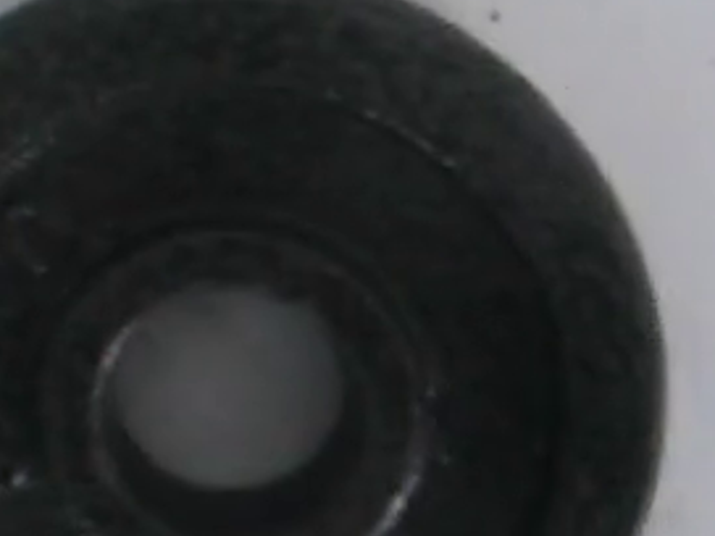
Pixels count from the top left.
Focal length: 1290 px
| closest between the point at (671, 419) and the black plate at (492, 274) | The black plate at (492, 274) |
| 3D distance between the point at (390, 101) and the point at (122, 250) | 3.2cm |
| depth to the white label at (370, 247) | Not visible |
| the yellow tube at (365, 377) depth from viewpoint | No yellow tube in view |
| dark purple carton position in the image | Can't see any dark purple carton |
